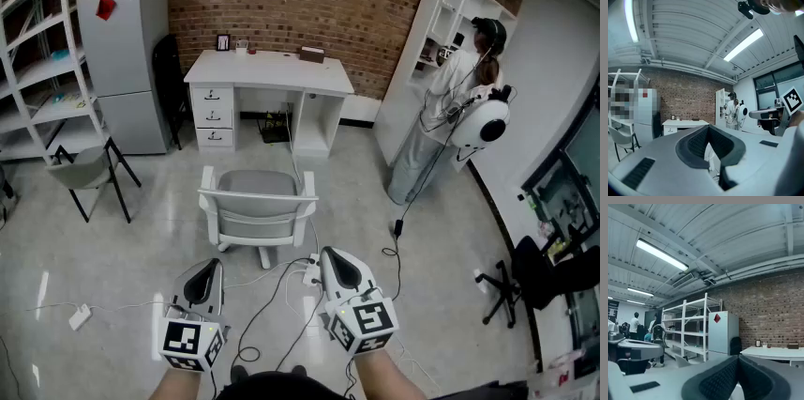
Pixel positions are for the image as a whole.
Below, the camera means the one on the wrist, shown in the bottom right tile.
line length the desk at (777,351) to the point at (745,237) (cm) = 222
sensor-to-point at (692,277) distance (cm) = 265
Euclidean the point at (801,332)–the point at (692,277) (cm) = 299
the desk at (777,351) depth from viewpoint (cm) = 102
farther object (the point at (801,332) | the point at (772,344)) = point at (772,344)
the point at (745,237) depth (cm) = 145
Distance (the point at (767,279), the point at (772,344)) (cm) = 151
